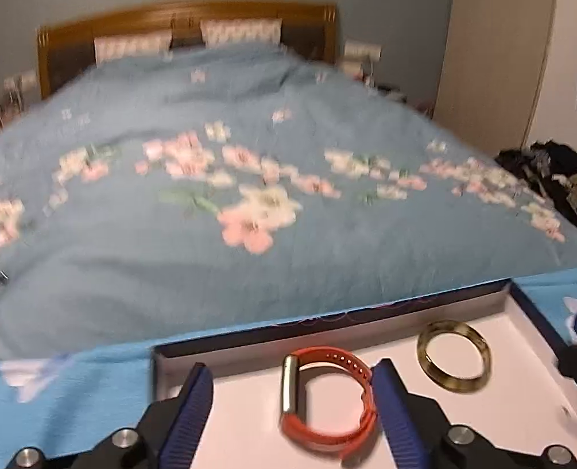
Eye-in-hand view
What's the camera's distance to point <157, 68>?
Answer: 1.507 m
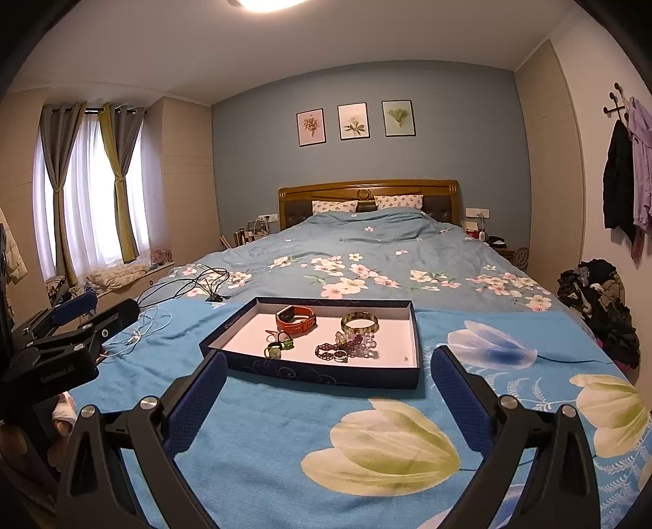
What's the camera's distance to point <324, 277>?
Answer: 0.782 m
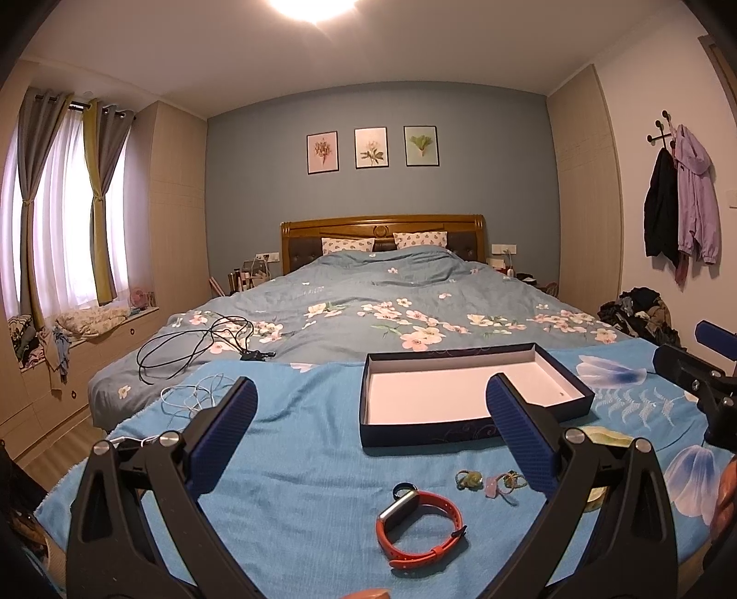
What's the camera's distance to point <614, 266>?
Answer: 1.527 m
